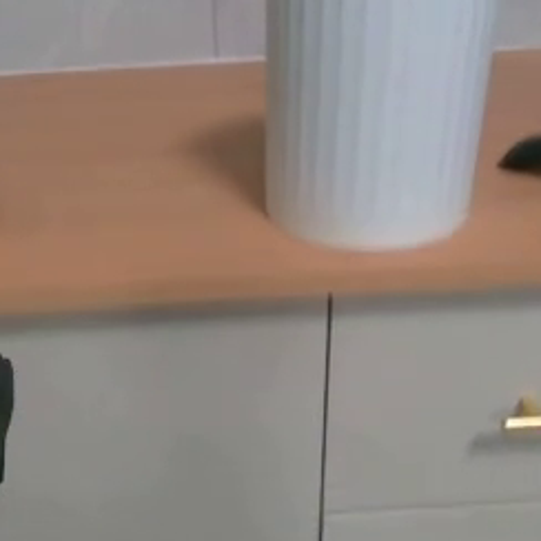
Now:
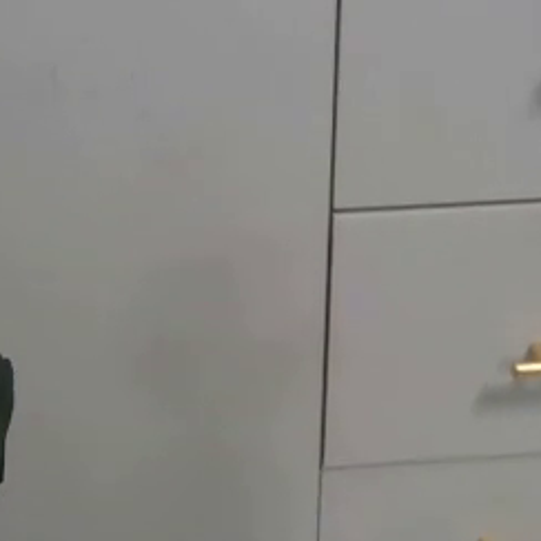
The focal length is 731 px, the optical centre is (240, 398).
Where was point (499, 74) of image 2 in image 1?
[445, 442]
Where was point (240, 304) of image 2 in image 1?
out of view
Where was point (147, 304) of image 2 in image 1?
out of view
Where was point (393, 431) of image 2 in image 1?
out of view
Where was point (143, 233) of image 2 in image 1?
[182, 531]
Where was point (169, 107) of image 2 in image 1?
[204, 465]
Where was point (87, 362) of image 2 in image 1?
out of view
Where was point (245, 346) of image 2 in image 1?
out of view
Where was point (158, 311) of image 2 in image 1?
out of view
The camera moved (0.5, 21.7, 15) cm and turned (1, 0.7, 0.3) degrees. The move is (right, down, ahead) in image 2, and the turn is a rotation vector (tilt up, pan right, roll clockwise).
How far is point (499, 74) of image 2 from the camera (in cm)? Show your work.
In image 1: (445, 442)
Lens distortion: small
Without the rotation = (445, 442) rotated by (-1, -0.7, -0.3) degrees = (436, 454)
Shift in y = 454 - 74 = 380 px
Pixels from centre = 454 - 398 = 56 px
Depth = (focal length * move down - pixels from centre * move ahead) / shift = (731 * 21.7 - 56 * 15) / 380 = (15862.7 - 840) / 380 = 15022.7 / 380 = 39.5 cm
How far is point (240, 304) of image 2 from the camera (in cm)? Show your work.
In image 1: out of view, so can't triangulate
Estimated depth: about 46.8 cm
